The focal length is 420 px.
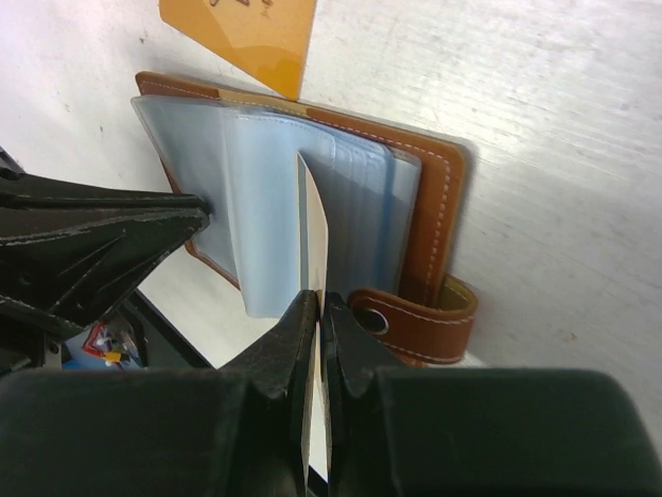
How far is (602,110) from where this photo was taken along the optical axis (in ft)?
0.287

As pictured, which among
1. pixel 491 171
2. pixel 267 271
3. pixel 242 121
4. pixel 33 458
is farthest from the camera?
pixel 267 271

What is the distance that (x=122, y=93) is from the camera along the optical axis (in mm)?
229

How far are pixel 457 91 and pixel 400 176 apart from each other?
27 millimetres

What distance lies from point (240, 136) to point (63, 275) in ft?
0.354

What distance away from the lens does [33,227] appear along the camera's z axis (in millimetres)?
160

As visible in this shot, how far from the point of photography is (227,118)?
15.6 cm

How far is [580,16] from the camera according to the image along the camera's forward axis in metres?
0.084

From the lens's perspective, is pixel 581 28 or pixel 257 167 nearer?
pixel 581 28

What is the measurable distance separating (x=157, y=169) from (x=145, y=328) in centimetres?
20.3

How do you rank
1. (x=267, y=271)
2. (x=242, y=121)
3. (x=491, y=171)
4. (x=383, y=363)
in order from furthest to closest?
1. (x=267, y=271)
2. (x=242, y=121)
3. (x=491, y=171)
4. (x=383, y=363)

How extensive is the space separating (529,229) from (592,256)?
1.6 centimetres

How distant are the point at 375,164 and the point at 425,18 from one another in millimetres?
40

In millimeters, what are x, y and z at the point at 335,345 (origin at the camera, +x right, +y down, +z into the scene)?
(1, 22, 94)

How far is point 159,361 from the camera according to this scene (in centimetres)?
39.8

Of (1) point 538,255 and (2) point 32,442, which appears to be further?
(1) point 538,255

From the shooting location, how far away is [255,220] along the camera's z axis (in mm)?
171

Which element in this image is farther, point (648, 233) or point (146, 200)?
point (146, 200)

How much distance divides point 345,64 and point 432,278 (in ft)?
0.233

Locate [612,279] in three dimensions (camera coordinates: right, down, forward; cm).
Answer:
(6.8, 0.8, 10.0)

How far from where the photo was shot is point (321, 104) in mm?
138

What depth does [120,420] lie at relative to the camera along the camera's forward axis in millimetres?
31

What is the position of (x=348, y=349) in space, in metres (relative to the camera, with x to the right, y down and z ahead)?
(0.004, 0.022, 0.091)
